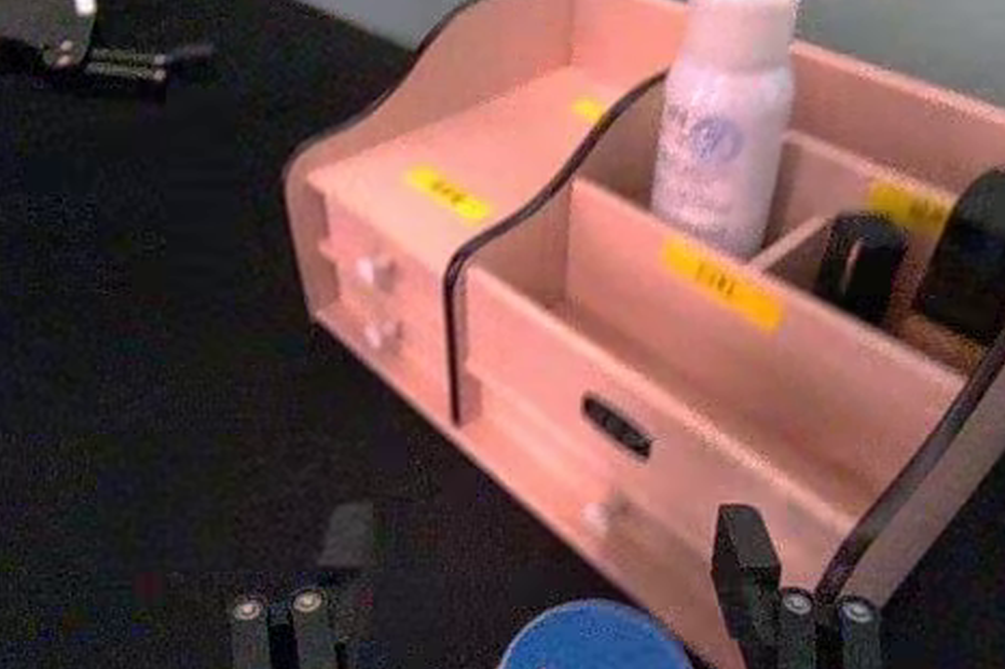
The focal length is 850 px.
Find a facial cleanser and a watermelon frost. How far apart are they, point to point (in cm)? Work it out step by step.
Facial cleanser: pixel (727, 100), depth ≈ 28.3 cm
Watermelon frost: pixel (585, 663), depth ≈ 23.0 cm
Gap across the image ≈ 17.1 cm
Depth gap = 28.3 − 23.0 = 5.3 cm
Straight-line distance = √(gap across the image² + depth gap²) = √(17.1² + 5.3²) = 17.9 cm
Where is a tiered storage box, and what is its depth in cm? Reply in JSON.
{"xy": [531, 324], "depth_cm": 29.9}
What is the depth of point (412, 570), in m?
0.320
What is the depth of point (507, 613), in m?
0.306
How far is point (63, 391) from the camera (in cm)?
39.2
